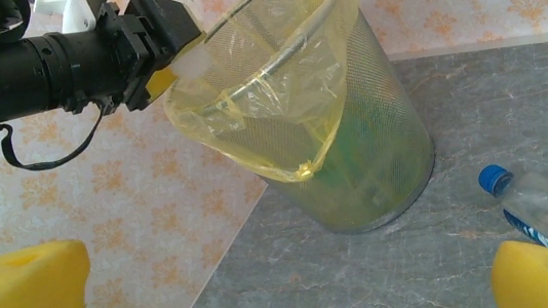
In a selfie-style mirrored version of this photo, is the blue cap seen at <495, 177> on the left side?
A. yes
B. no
A
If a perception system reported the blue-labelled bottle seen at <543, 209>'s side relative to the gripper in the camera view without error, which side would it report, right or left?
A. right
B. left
A
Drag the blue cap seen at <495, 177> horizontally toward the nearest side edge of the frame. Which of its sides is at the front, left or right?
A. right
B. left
A
